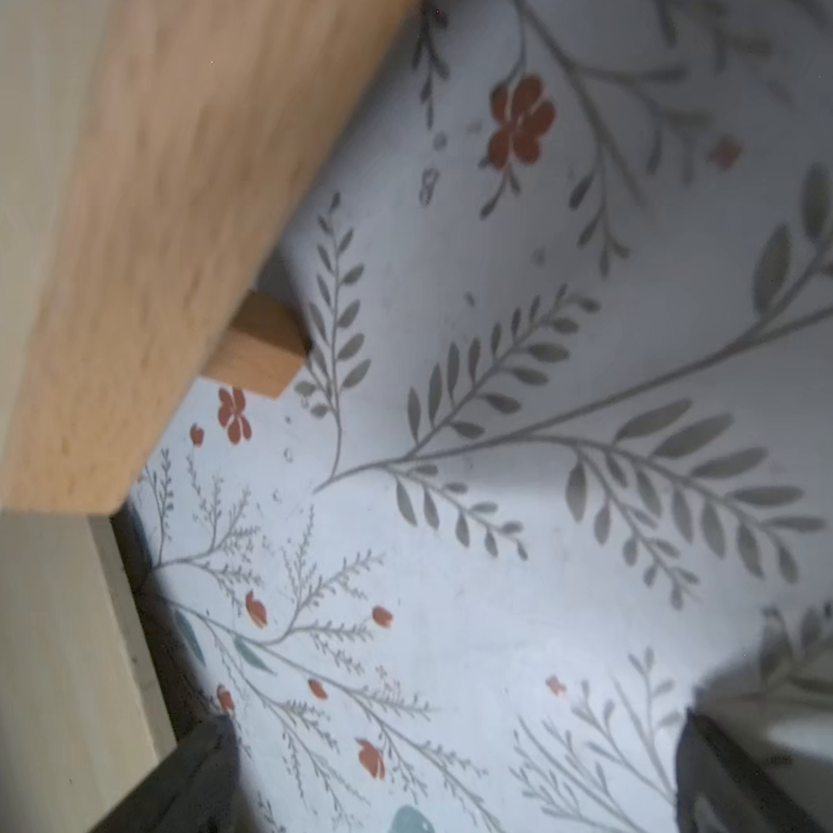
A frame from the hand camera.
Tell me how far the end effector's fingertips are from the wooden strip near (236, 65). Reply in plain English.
About 98 millimetres from the wooden strip near (236, 65).
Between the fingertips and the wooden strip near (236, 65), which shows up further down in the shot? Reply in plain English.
In the shot, the fingertips appear further down.
